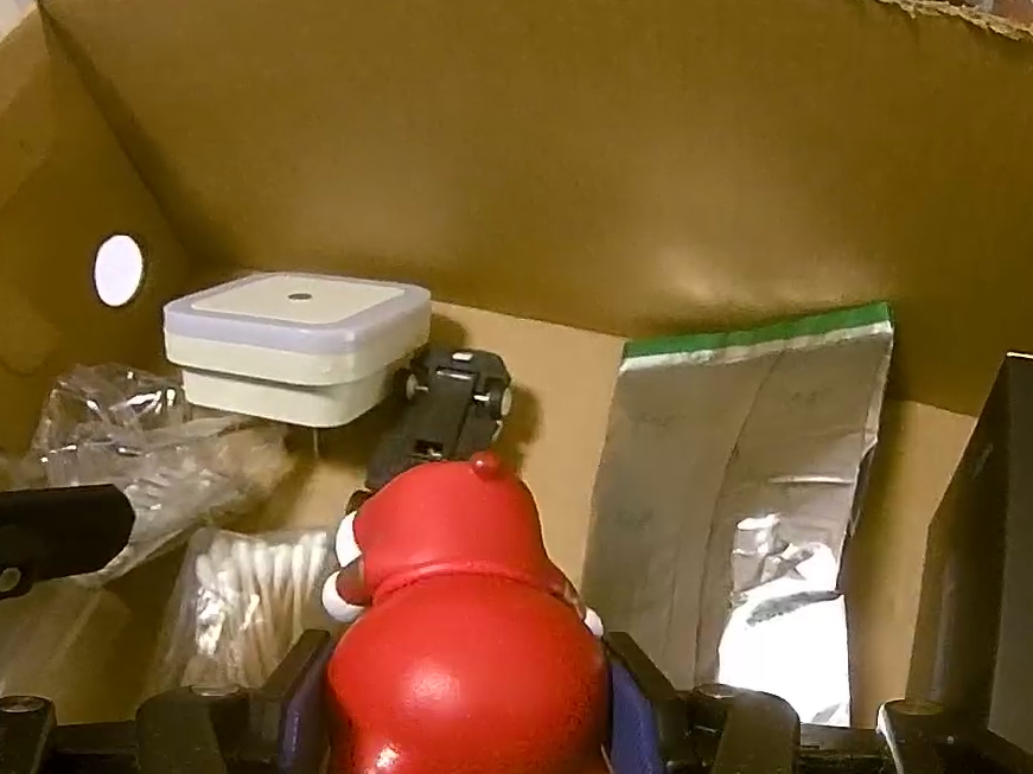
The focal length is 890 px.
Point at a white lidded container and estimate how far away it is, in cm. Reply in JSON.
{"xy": [298, 344], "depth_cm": 22.2}
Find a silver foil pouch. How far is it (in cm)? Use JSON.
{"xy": [743, 474], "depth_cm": 18.4}
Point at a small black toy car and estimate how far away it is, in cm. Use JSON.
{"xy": [452, 403], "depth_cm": 23.9}
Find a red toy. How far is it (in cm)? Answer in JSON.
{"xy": [458, 688], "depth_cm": 11.0}
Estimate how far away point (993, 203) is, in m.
0.16
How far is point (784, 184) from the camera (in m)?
0.19
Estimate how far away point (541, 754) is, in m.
0.11
